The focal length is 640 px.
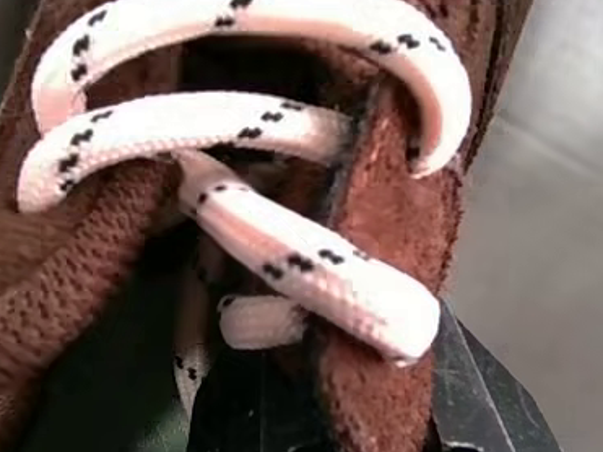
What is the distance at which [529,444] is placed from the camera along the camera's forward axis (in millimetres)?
60

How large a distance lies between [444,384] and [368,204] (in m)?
0.020

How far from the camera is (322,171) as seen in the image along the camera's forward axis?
0.064 meters

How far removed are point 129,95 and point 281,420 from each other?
0.035 m

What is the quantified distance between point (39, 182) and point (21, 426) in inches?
0.97

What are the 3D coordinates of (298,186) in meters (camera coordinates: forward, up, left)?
(0.065, 0.004, 0.000)

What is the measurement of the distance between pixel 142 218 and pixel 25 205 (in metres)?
0.011

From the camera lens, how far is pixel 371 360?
0.056 metres

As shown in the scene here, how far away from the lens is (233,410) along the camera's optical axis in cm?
6.0

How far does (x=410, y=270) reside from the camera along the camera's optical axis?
60 mm

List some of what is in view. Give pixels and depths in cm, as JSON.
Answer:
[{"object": "brown shoe", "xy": [163, 197], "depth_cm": 6.1}]

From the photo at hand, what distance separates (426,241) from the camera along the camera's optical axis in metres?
0.062

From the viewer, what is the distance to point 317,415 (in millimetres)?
56

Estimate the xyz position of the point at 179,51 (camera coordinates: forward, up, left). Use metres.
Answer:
(0.066, 0.018, 0.012)

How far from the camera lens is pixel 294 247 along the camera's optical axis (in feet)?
0.176
